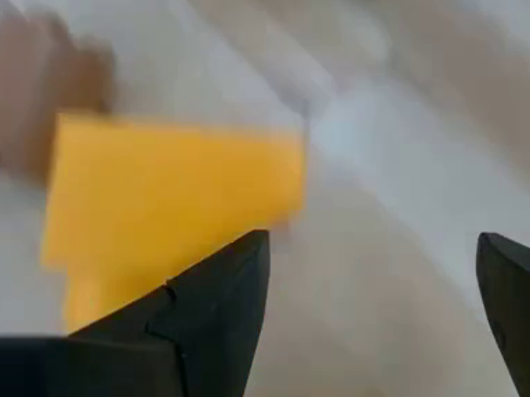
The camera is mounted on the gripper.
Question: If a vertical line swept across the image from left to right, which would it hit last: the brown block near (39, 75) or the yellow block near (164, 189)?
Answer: the yellow block

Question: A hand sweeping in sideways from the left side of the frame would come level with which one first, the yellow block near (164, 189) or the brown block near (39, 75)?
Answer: the brown block

